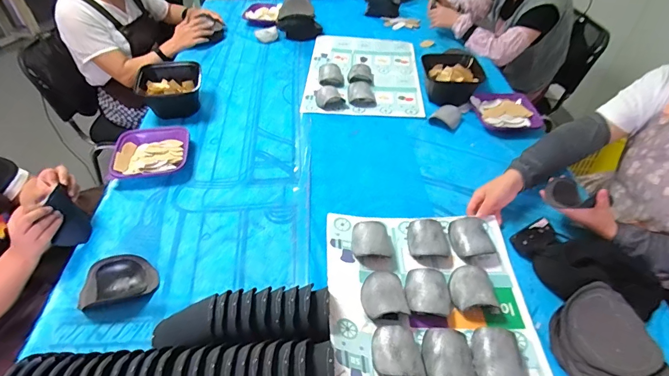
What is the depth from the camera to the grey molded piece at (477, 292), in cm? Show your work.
Opposite edges: (448, 288), (493, 288)
Actual span across the view ~ 8.6 cm
Apparent span = 493 - 448 = 45 px
Focal length ~ 380 px
Depth = focal length * actual span / apparent span = 380 * 8.6 / 45 = 72.6 cm
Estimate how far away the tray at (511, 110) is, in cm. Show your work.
Opposite edges: (475, 112), (538, 112)
Actual span across the view ~ 19.2 cm
Apparent span = 538 - 475 = 63 px
Depth = focal length * actual span / apparent span = 380 * 19.2 / 63 = 115.8 cm
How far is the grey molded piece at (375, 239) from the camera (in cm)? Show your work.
Opposite edges: (351, 245), (392, 245)
Actual span across the view ~ 8.9 cm
Apparent span = 392 - 351 = 41 px
Depth = focal length * actual span / apparent span = 380 * 8.9 / 41 = 82.5 cm
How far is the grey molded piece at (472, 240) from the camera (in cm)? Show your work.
Opposite edges: (450, 241), (488, 233)
Actual span across the view ~ 8.4 cm
Apparent span = sqrt((488 - 450)**2 + (241 - 233)**2) = 39 px
Depth = focal length * actual span / apparent span = 380 * 8.4 / 39 = 81.8 cm
